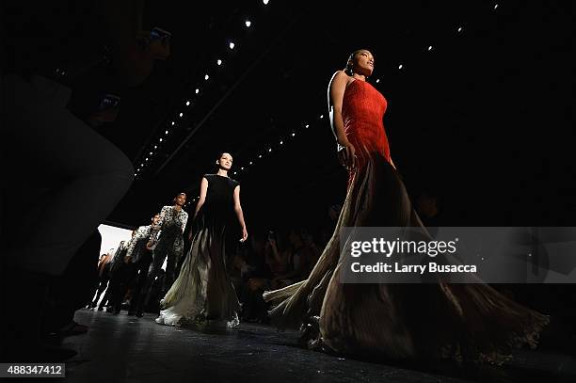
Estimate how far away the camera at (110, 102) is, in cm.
173.1
